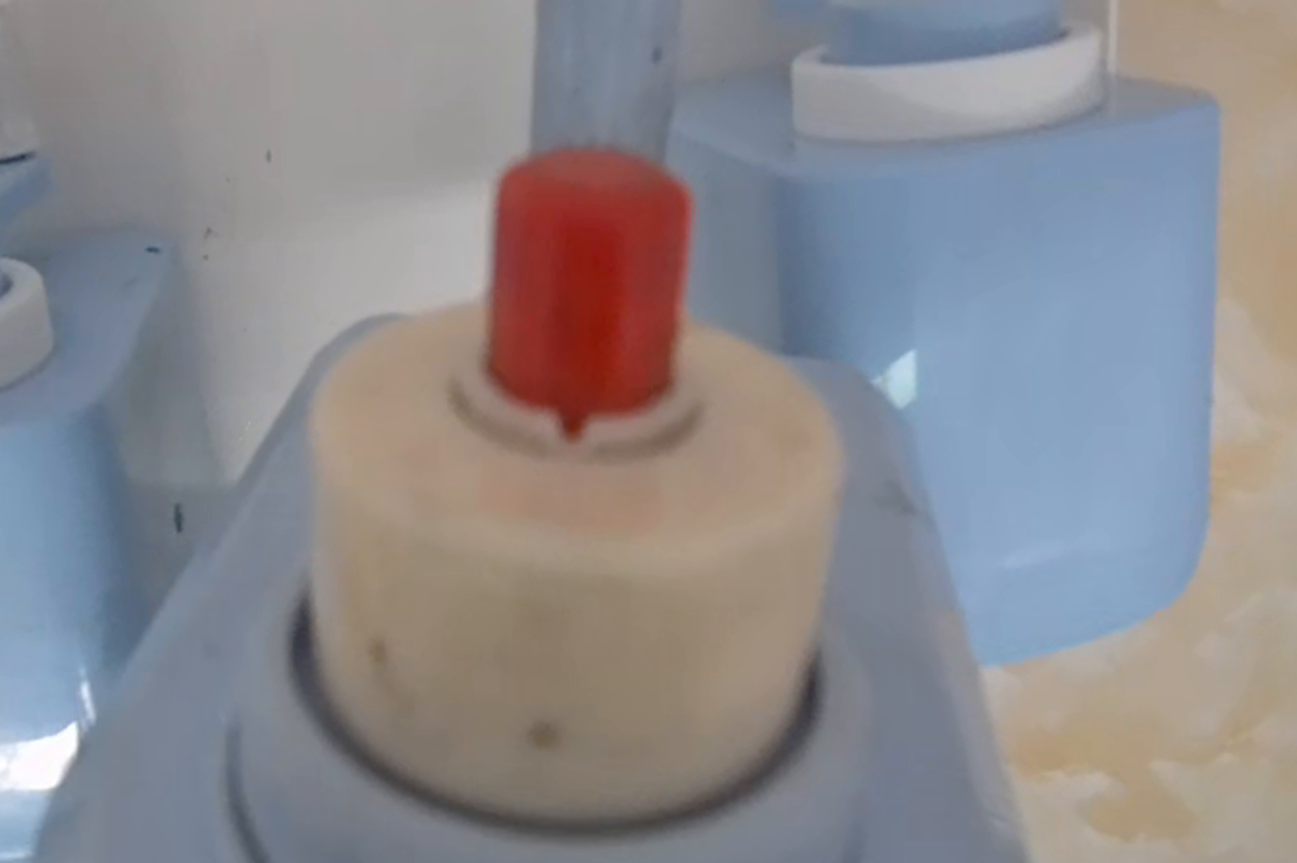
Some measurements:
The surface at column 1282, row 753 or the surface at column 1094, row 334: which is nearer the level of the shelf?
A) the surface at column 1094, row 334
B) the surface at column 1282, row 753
B
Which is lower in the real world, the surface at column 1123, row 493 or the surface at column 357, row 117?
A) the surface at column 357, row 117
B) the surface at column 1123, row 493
A
